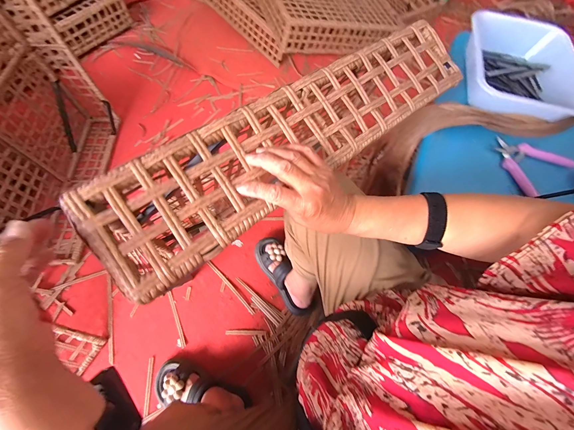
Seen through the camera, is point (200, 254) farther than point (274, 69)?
No

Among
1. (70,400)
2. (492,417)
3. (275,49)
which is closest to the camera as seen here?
(492,417)

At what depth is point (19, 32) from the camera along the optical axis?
772 millimetres

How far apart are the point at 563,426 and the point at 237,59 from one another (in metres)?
1.519

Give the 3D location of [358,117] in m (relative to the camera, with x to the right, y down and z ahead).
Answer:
(0.106, -0.144, 0.374)

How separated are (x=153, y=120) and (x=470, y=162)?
3.788 ft

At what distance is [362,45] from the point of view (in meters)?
1.261

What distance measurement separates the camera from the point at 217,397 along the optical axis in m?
0.584

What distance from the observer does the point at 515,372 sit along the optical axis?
0.158 metres

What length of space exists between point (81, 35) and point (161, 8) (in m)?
0.507

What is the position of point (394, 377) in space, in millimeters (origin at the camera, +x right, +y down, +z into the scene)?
(101, 152, 237)

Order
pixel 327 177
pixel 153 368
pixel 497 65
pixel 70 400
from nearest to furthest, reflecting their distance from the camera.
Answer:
pixel 70 400 < pixel 327 177 < pixel 497 65 < pixel 153 368

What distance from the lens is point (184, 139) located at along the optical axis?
11.65 inches

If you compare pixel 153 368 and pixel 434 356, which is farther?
pixel 153 368

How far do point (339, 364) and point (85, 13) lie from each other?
168.3cm

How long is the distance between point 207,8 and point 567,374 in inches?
74.15

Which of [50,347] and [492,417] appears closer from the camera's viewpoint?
[492,417]

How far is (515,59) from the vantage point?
63.1 cm

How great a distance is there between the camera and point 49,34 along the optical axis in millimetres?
759

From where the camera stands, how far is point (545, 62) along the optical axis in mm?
598

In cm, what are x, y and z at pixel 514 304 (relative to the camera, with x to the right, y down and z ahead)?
(17.1, 6.7, 19.0)

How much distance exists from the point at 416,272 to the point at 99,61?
5.167ft

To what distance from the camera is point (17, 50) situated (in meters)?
0.776
